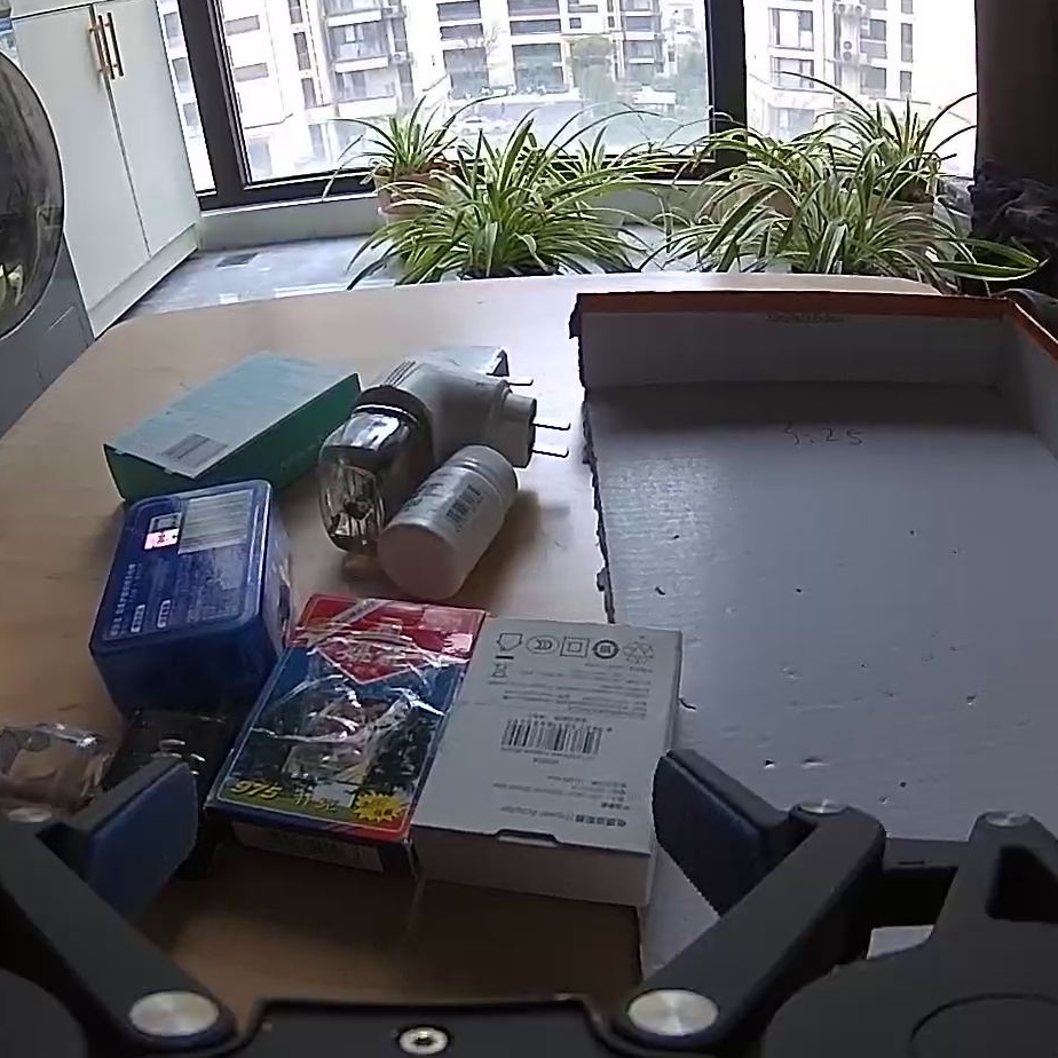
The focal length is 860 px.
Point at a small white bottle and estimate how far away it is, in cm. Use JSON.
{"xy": [451, 514], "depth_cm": 28.5}
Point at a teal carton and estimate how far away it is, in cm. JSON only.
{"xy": [235, 424], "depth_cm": 35.8}
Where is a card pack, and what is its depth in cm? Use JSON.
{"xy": [349, 721], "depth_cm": 23.3}
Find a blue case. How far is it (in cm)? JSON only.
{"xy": [188, 594], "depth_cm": 26.5}
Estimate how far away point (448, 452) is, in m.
0.318
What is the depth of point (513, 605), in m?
0.292
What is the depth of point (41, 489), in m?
0.403
